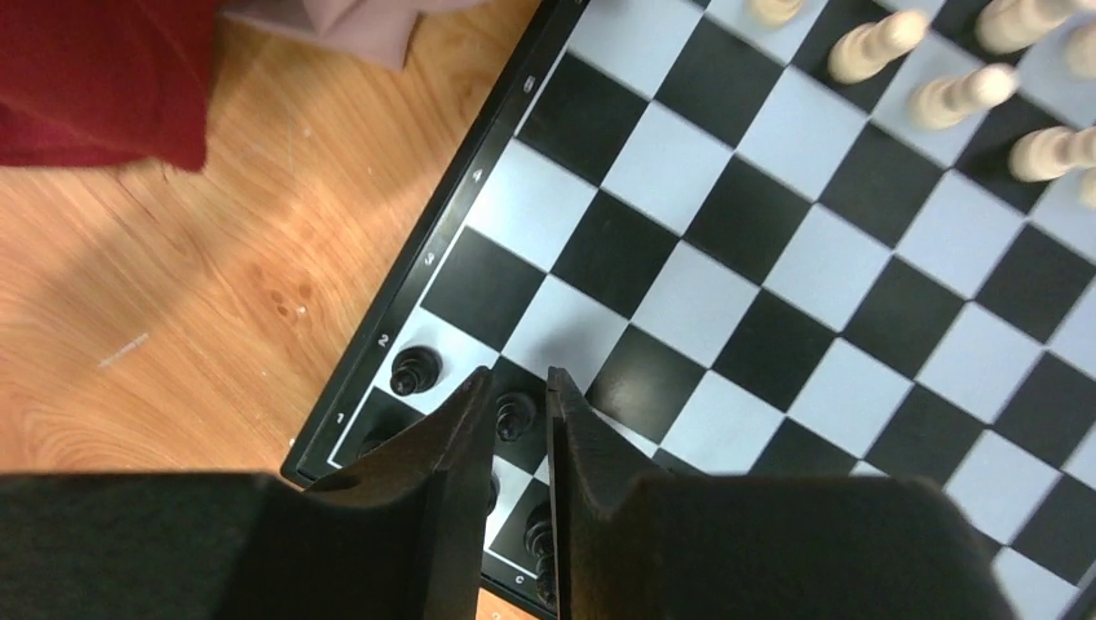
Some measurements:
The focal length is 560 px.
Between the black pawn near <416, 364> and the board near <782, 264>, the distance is 12.5 centimeters.
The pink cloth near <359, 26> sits 16.9 centimeters from the camera.
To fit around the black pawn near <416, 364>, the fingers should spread 1.5 centimeters.
